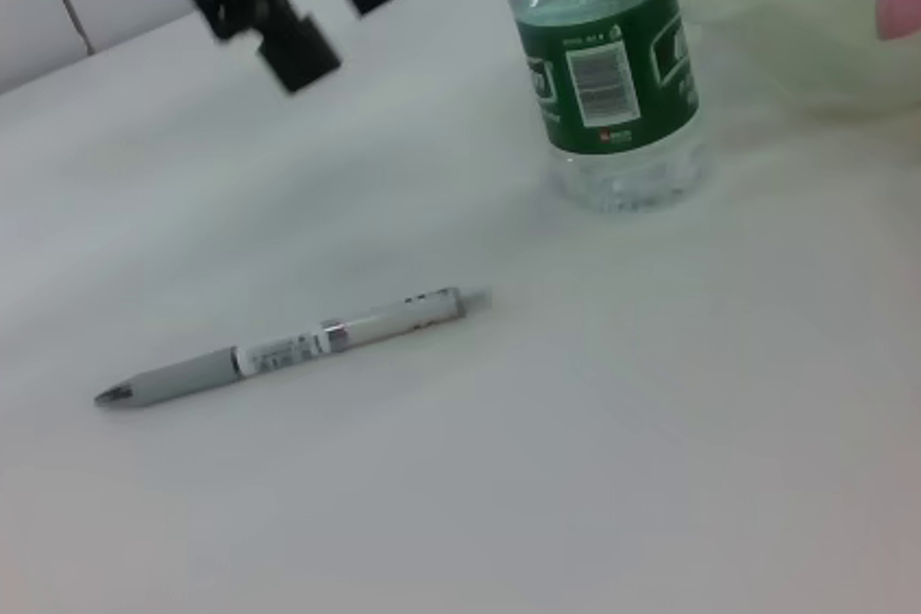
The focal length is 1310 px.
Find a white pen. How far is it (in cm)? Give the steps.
Location: (231, 364)
Opposite edges: (96, 403), (488, 292)
Span in pixels = sqrt((488 - 96)^2 + (403 - 292)^2) = 407 px
Real span ≈ 14.9 cm
Depth = focal length * real span / span in pixels = 1310 * 14.9 / 407 = 48.0 cm
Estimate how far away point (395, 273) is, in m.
0.514
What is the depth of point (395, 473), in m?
0.408
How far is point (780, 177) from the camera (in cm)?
49.5
